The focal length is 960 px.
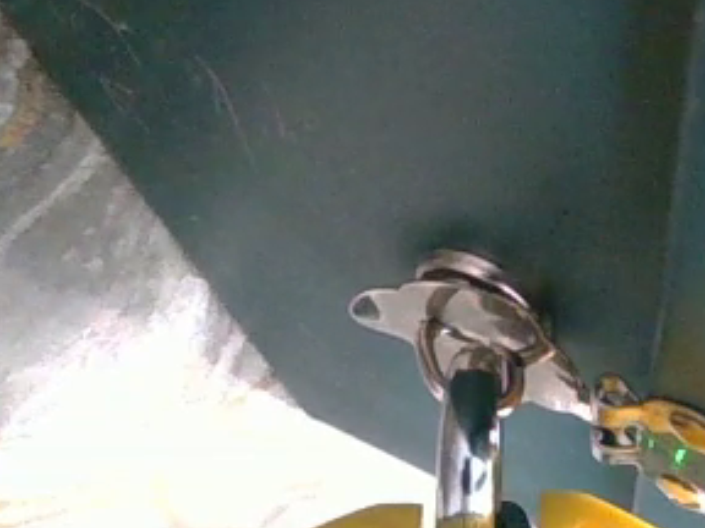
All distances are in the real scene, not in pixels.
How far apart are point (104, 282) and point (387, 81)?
0.180 ft

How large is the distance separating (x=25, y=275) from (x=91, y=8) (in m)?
0.032

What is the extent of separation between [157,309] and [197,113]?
1.65 inches

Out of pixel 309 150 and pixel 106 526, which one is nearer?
pixel 309 150

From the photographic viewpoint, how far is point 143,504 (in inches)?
5.36

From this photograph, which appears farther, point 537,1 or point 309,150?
point 309,150

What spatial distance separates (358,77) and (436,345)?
1.15 inches

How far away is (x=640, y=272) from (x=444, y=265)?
0.019 m

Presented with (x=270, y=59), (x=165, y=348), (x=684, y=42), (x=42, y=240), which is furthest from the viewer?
(x=165, y=348)

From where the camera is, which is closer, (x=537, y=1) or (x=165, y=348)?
(x=537, y=1)

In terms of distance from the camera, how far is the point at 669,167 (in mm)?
59

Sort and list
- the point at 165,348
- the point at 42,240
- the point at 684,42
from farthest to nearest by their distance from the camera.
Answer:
the point at 165,348
the point at 42,240
the point at 684,42

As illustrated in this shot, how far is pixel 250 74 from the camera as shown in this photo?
7.5 centimetres

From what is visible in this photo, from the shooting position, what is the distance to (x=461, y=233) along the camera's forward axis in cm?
7.9

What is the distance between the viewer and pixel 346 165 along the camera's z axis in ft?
0.261

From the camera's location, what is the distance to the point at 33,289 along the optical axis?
0.101 meters

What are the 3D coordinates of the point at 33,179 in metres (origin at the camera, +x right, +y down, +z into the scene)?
(-0.030, -0.008, 0.095)

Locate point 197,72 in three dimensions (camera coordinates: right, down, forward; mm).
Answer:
(-13, -16, 79)

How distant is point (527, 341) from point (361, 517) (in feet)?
0.072

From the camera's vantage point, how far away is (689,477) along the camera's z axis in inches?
3.54

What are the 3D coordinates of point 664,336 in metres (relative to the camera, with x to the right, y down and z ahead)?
(0.025, 0.006, 0.075)

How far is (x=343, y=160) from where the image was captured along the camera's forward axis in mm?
79

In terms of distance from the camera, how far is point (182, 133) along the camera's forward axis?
0.090 meters
